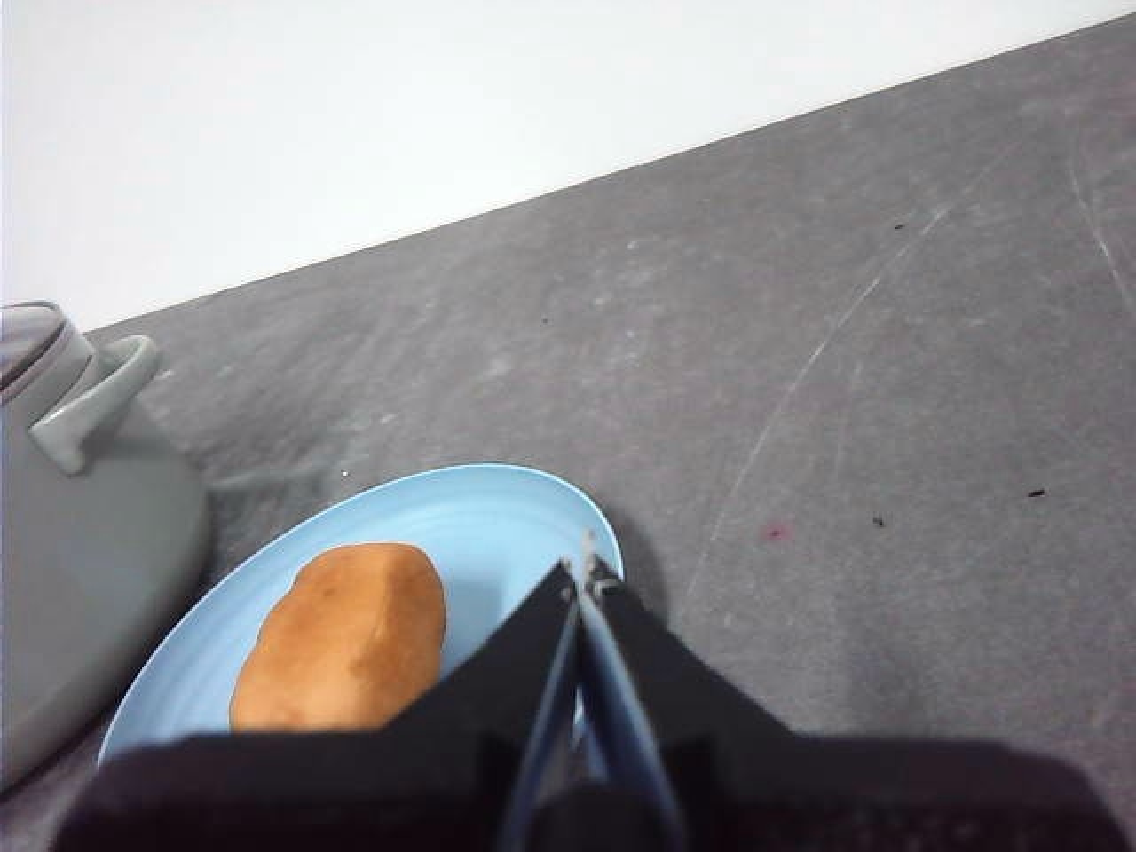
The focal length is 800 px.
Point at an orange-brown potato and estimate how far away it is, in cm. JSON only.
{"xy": [341, 639], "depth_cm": 25.2}
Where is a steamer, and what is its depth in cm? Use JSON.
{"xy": [78, 531], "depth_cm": 31.8}
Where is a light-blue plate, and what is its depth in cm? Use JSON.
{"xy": [478, 528], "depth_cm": 35.5}
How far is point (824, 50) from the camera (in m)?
0.681
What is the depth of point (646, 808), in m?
0.076
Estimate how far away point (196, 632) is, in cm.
33.4
